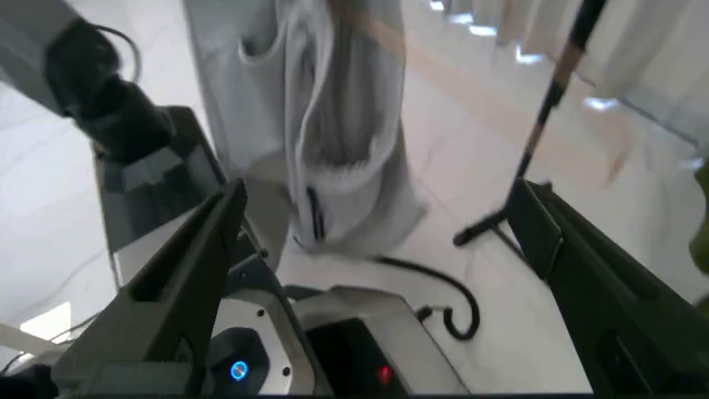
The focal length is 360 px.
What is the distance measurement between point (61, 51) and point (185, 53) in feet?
5.941

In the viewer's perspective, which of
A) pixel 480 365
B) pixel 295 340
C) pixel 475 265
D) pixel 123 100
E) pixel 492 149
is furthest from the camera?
pixel 492 149

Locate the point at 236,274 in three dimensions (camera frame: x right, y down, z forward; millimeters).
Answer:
(-127, 82, 386)

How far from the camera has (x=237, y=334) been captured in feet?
1.117

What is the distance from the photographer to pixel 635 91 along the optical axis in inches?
55.06

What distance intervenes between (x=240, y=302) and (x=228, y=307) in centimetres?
1.3

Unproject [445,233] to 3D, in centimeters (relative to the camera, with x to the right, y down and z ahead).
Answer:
(30.7, 11.4, 118.8)

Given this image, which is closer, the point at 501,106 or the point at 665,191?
the point at 665,191

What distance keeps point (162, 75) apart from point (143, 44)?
0.401 metres

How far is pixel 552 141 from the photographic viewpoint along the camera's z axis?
1378 mm

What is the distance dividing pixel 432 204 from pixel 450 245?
16.8 cm

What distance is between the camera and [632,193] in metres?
1.205

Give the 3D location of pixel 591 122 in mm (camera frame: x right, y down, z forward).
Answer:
(950, -306, 1412)

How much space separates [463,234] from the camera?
3.750 ft

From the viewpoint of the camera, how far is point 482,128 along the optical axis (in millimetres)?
1452

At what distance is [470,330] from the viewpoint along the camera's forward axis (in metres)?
0.993

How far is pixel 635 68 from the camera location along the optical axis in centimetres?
134.2

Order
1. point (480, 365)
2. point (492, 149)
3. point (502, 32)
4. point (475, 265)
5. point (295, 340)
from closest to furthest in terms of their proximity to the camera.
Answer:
point (295, 340) → point (480, 365) → point (475, 265) → point (492, 149) → point (502, 32)

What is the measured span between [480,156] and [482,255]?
42.4 cm

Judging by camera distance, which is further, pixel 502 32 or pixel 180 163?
pixel 502 32

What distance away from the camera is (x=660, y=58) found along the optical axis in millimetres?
1279

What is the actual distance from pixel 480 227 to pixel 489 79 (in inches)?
32.18

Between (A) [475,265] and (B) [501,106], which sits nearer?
(A) [475,265]
